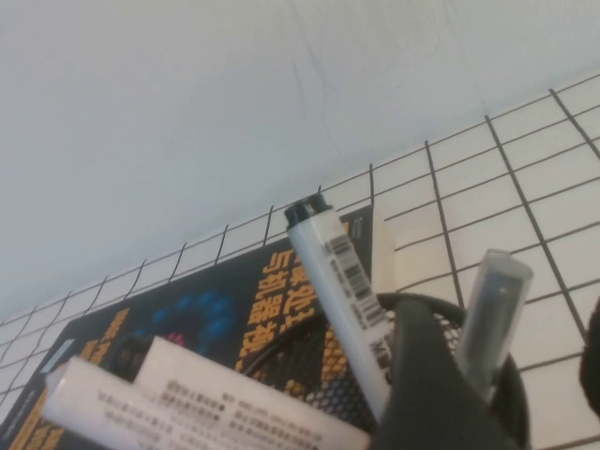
(1) What is the distance between the spot at pixel 555,257 and the grey pen at 492,300, measured point to point? Answer "None" if you can't see it.
Solution: About 20 cm.
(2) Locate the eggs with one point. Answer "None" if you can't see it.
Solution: None
(3) i need the depth for the spot at pixel 416,15
Solution: About 41 cm.
(4) Estimate the distance that separates the spot at pixel 113,125 and the spot at pixel 124,180.
Solution: About 6 cm.
